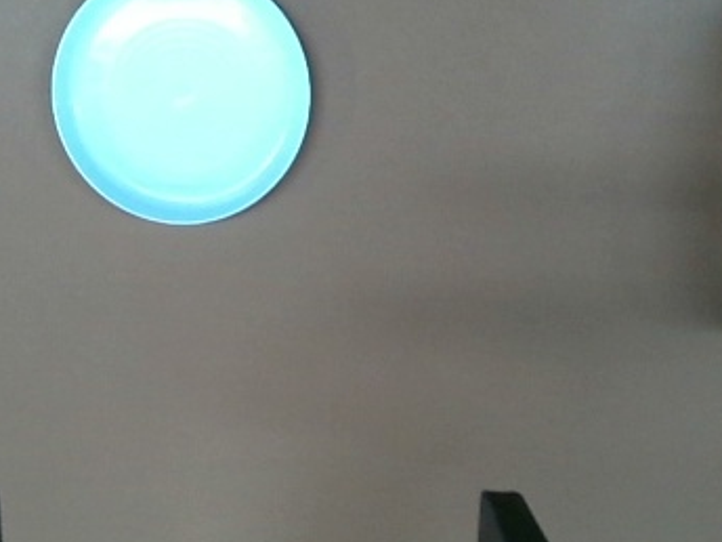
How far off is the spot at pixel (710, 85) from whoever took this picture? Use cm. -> 59.8 cm
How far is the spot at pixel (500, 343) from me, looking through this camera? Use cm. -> 63.8 cm
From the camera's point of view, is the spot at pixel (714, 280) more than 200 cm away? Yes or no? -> no
